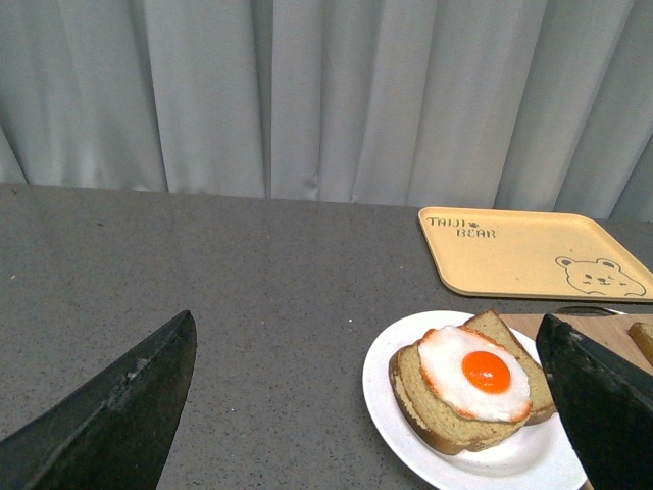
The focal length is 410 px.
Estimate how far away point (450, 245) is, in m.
0.635
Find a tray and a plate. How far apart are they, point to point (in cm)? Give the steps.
Tray: pixel (491, 252), depth ≈ 62.6 cm
Plate: pixel (506, 463), depth ≈ 33.1 cm
Difference in the image plane ≈ 20.2 cm
Depth difference = 62.6 - 33.1 = 29.5 cm
Distance = √(difference in the image plane² + depth difference²) = √(20.2² + 29.5²) = 35.8 cm
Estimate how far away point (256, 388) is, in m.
0.391
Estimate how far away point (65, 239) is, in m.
0.598
